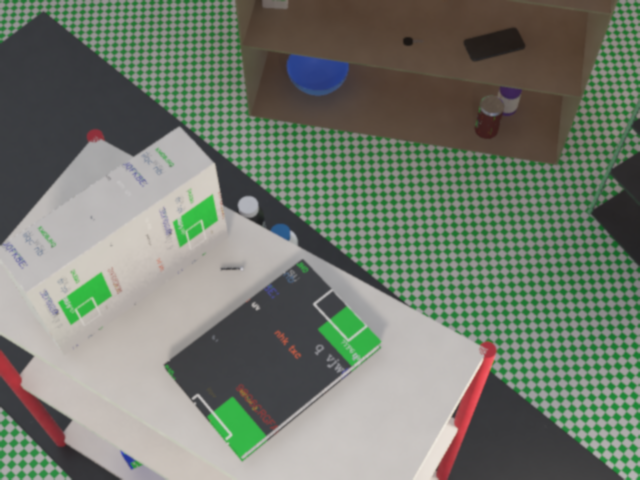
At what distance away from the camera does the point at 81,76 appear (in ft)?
5.910

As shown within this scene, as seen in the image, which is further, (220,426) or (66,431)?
(66,431)

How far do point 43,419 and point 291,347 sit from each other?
1.702 feet

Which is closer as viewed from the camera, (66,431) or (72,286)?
(72,286)

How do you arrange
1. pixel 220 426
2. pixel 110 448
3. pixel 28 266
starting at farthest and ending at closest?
1. pixel 110 448
2. pixel 220 426
3. pixel 28 266

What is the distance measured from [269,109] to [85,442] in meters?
1.588

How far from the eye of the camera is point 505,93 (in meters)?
2.811

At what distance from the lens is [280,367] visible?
3.311ft

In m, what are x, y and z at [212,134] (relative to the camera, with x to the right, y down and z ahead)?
(-0.302, -0.296, 2.877)

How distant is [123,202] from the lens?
94.4 centimetres

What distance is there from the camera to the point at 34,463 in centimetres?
244.2

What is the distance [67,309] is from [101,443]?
0.560m

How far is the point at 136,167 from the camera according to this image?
96.2 cm

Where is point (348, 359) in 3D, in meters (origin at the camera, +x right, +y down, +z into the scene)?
(0.028, 0.118, 1.013)

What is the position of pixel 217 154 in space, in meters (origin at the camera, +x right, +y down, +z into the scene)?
(-0.172, -0.144, 1.723)

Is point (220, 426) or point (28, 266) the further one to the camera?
point (220, 426)

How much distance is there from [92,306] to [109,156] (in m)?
0.215

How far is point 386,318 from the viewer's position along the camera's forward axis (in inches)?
41.35

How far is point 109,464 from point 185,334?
50.3cm

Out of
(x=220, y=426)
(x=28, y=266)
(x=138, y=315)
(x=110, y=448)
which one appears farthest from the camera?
(x=110, y=448)

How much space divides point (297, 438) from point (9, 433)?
167.7cm

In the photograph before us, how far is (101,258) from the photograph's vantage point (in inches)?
37.28

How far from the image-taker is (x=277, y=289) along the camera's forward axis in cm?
104.9
